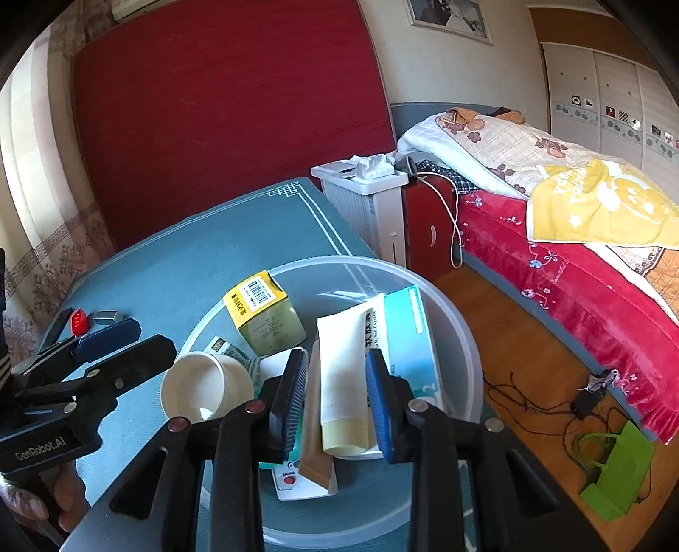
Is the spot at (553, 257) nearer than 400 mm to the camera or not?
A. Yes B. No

B

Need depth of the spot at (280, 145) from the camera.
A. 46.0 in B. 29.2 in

A

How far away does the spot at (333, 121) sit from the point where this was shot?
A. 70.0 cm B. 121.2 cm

B

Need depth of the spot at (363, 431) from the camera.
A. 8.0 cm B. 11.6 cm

B

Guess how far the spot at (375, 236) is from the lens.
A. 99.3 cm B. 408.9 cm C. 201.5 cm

A

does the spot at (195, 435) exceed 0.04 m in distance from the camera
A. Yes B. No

A

